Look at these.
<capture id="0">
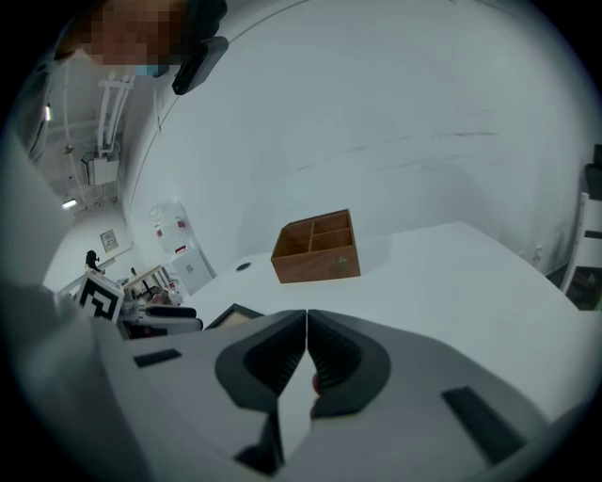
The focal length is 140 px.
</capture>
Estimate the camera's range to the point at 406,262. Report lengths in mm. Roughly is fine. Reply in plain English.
Along the camera's viewing axis, the point at 406,262 is 277mm out.
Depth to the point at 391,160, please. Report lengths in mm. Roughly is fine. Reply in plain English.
The point at 391,160 sits 481mm from the camera.
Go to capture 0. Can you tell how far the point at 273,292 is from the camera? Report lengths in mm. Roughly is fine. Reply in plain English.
From the lens, the point at 273,292 is about 330mm away.
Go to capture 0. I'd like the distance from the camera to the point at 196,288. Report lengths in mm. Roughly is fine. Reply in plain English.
Looking through the camera, the point at 196,288 is about 1033mm away.
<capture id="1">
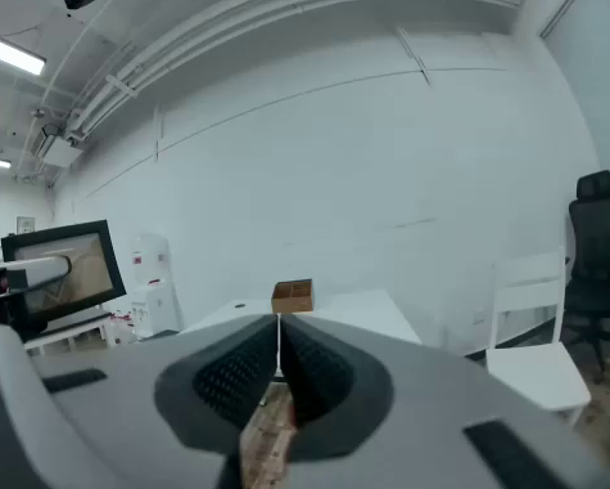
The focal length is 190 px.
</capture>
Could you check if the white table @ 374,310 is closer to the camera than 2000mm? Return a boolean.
true
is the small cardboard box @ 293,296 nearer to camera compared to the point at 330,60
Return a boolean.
true
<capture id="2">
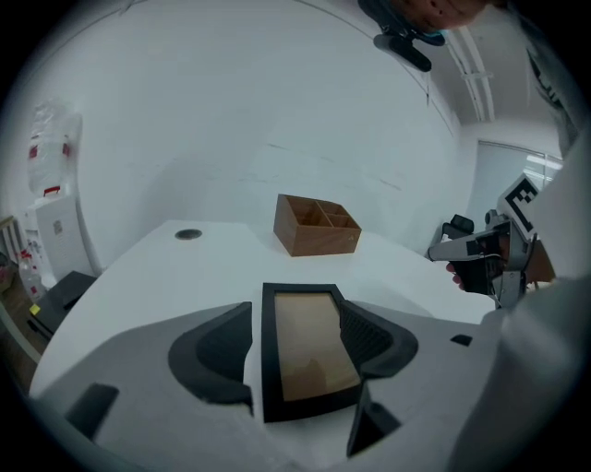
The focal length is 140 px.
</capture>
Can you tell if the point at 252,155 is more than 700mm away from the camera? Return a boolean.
false
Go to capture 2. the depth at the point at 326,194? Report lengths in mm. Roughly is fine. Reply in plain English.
The camera depth at the point at 326,194 is 729mm.
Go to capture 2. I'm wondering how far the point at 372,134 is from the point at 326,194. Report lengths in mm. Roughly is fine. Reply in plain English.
Going straight from the point at 326,194 to the point at 372,134 covers 501mm.
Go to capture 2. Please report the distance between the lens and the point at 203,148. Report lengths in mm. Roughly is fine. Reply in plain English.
Seen from the camera, the point at 203,148 lies at a depth of 459mm.
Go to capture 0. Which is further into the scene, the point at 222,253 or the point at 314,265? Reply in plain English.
Comparing the point at 314,265 and the point at 222,253, the more distant object is the point at 222,253.
